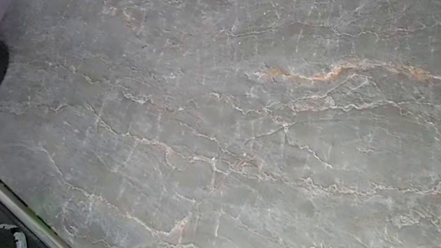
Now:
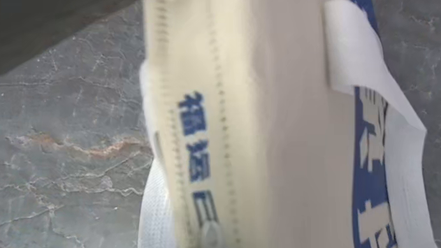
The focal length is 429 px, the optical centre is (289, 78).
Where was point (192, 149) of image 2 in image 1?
moved
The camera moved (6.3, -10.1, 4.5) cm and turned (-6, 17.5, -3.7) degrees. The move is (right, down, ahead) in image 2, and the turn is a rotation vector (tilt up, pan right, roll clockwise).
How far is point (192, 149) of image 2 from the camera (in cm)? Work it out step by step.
Same point in image 1: it moved, so can't triangulate
Depth: about 11.2 cm
